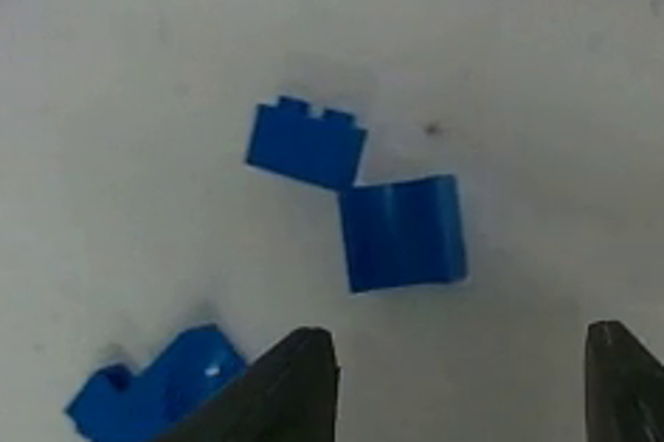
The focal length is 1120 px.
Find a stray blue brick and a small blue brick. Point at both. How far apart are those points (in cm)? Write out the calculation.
Stray blue brick: at (302, 142), depth ≈ 16.8 cm
Small blue brick: at (119, 409), depth ≈ 17.9 cm
Gap across the image ≈ 5.3 cm
Depth gap = 17.9 - 16.8 = 1.1 cm
Total distance = sqrt(gap across the image^2 + depth gap^2) = sqrt(5.3^2 + 1.1^2) = 5.4 cm
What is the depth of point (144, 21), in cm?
18.2
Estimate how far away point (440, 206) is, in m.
0.163
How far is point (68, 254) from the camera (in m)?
0.189
